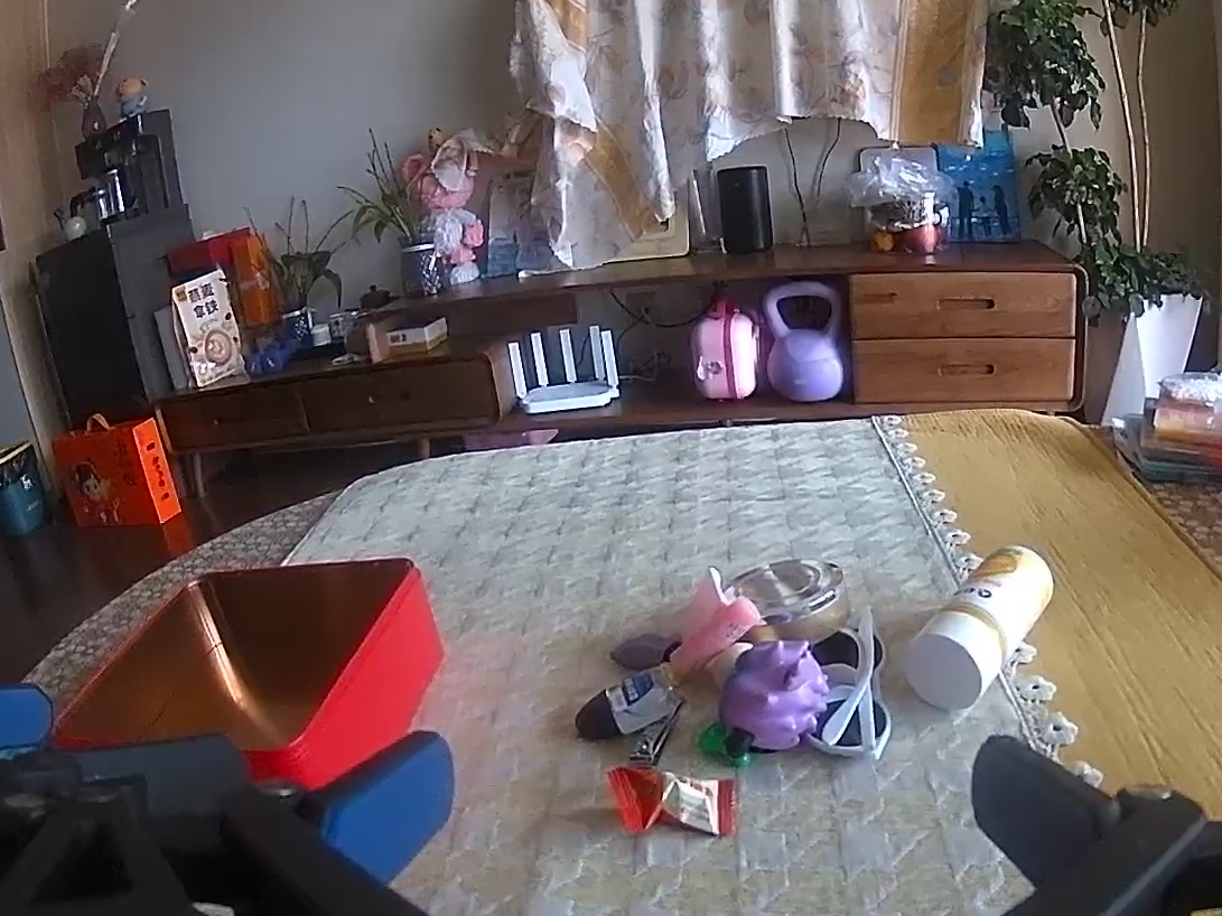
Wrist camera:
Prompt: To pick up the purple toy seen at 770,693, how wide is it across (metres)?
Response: 0.050 metres

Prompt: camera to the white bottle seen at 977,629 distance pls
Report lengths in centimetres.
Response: 39.1 centimetres

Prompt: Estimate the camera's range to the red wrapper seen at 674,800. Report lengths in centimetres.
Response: 34.5 centimetres

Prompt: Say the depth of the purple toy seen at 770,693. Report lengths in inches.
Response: 14.4 inches

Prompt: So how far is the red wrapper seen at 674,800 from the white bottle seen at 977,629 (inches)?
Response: 6.5 inches

